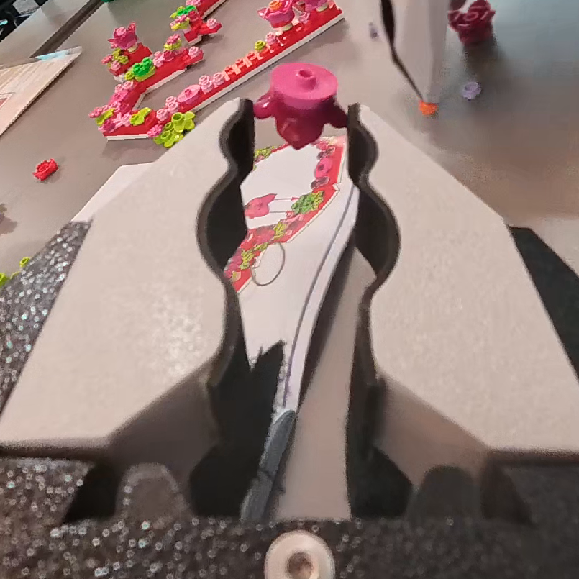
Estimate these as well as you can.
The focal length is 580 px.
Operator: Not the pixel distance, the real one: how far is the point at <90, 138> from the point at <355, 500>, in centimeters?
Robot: ~30.6 centimeters
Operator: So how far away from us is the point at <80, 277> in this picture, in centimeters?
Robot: ~8.6 centimeters
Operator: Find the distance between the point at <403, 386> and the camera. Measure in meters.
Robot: ~0.073 meters
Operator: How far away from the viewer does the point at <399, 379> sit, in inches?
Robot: ~2.9 inches
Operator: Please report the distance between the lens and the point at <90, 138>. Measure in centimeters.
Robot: ~38.0 centimeters
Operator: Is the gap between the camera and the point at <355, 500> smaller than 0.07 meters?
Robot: no
